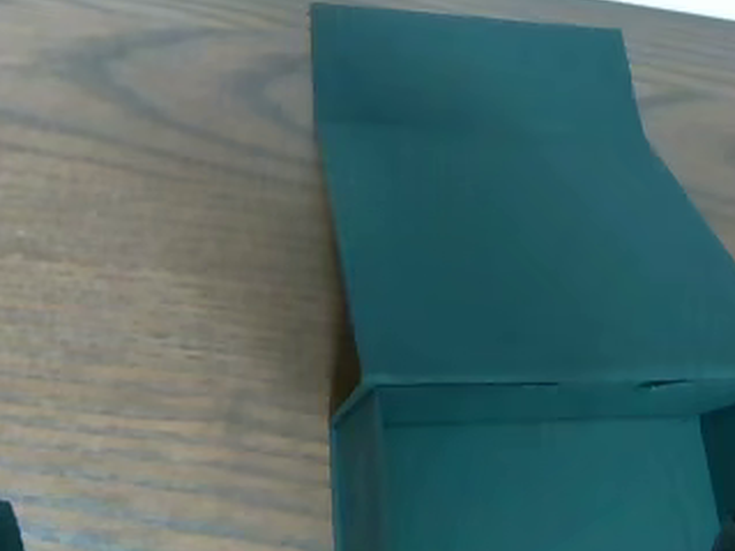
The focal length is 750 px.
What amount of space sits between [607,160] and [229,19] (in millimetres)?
228

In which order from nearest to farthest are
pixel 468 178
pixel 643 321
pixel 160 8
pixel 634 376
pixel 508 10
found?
pixel 634 376 → pixel 643 321 → pixel 468 178 → pixel 160 8 → pixel 508 10

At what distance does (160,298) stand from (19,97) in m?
0.130

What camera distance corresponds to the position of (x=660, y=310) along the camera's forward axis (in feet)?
1.110

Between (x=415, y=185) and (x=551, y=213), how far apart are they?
2.75 inches

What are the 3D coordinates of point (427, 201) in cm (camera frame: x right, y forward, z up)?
(2.9, 36.8, 3.6)

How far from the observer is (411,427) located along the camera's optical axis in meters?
0.362

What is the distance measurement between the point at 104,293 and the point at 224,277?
0.057 meters

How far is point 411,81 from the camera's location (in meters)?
0.427

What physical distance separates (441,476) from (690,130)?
0.893 ft

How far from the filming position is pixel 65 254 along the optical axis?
0.356 meters

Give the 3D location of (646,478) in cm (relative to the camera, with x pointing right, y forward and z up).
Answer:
(14.1, 37.9, -10.3)

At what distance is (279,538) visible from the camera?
0.334 metres

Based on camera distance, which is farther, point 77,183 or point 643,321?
point 77,183

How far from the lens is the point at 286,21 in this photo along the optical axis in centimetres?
43.0

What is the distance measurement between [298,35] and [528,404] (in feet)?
0.799

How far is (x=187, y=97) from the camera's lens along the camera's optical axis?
1.312 ft

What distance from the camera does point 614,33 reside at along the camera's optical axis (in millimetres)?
477

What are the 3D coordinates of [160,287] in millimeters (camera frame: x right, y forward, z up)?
(-100, 361, -6)

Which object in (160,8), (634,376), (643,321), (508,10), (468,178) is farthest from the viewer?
(508,10)

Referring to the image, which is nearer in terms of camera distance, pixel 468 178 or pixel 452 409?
pixel 452 409

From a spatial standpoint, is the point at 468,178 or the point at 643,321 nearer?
the point at 643,321

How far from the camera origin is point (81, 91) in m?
0.388
